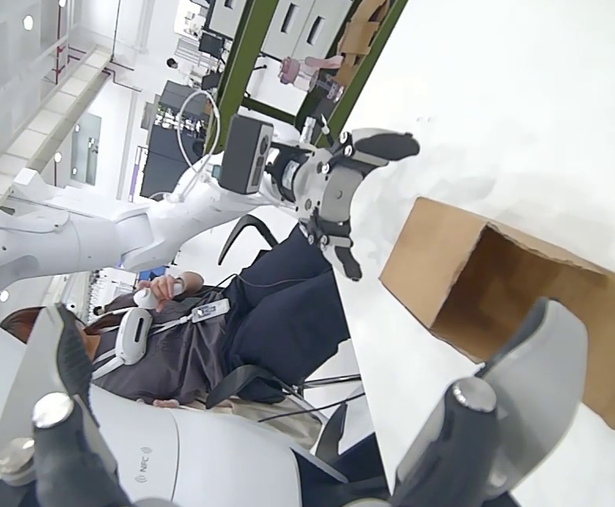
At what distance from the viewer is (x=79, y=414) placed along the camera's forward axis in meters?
0.070

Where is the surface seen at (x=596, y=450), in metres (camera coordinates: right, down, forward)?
(0.177, 0.119, 0.222)

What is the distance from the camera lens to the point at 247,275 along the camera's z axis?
101.9 centimetres

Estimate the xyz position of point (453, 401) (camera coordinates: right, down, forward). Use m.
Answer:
(0.030, 0.031, 0.078)

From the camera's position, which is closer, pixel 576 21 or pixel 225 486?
pixel 576 21

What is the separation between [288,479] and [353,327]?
225 mm

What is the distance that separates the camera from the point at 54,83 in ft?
19.768

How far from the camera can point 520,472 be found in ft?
0.246

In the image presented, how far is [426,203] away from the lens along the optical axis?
30.7 centimetres

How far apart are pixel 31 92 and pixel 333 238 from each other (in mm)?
7195

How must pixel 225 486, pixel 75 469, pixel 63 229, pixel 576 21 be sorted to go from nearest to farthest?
1. pixel 75 469
2. pixel 576 21
3. pixel 225 486
4. pixel 63 229

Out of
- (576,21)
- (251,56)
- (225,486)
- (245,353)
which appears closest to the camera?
(576,21)

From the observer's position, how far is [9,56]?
4.910 meters

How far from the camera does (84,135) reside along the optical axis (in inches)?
235.28

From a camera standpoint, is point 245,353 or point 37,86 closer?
point 245,353

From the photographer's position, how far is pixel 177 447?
0.420 m

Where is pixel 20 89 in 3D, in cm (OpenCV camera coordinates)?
(-429.1, -247.9, 525.4)

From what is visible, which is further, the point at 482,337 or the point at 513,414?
the point at 482,337

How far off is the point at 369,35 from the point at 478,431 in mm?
1153

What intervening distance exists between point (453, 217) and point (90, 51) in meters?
7.854

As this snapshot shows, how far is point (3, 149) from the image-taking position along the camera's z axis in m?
5.243

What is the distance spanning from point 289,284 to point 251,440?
44.3cm
